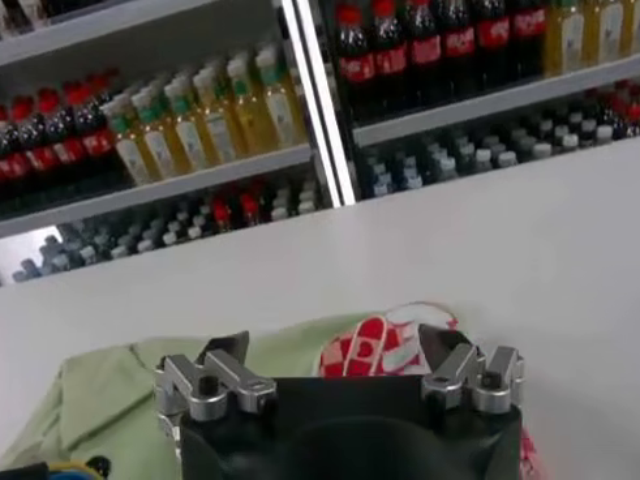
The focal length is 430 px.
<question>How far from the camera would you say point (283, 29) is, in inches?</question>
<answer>Depth: 30.4 in.</answer>
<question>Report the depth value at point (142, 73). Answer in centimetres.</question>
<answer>Around 121.8 cm.</answer>
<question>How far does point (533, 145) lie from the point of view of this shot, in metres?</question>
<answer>Point (533, 145) sits about 1.013 m away.</answer>
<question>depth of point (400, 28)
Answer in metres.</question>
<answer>The camera is 0.891 m from point (400, 28).</answer>
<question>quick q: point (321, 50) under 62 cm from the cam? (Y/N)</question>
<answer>N</answer>
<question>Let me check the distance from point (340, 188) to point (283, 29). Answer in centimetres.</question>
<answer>I'd say 31.4 cm.</answer>
